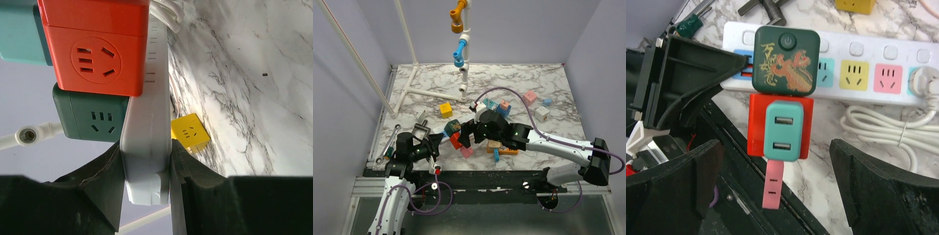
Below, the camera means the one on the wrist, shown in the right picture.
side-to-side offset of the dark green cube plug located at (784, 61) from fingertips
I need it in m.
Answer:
right by 0.007 m
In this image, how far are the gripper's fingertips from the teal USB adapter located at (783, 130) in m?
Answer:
0.021 m
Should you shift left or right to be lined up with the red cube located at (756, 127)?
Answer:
left
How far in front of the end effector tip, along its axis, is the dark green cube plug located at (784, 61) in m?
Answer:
0.061 m
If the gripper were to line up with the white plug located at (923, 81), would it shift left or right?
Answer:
right
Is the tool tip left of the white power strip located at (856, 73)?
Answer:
yep
